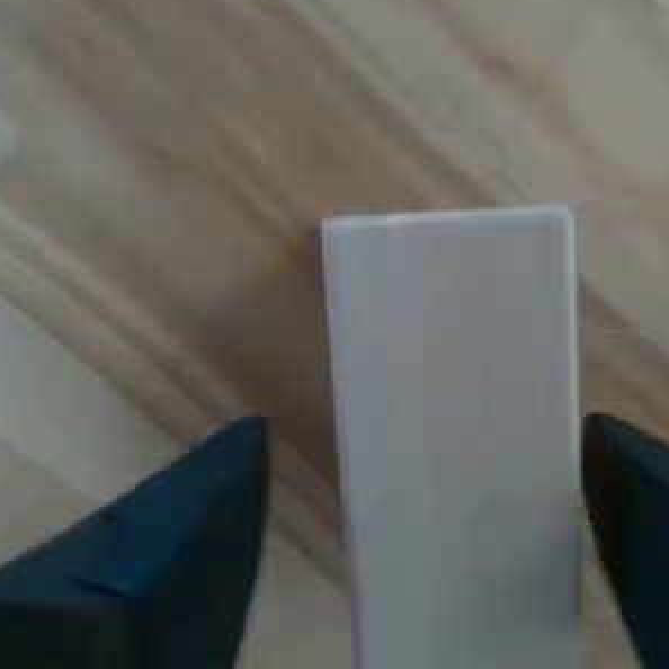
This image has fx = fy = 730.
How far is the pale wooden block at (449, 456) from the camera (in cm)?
9.1
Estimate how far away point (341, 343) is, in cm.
8.8
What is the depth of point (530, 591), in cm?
9.2
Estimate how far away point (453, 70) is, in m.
0.113
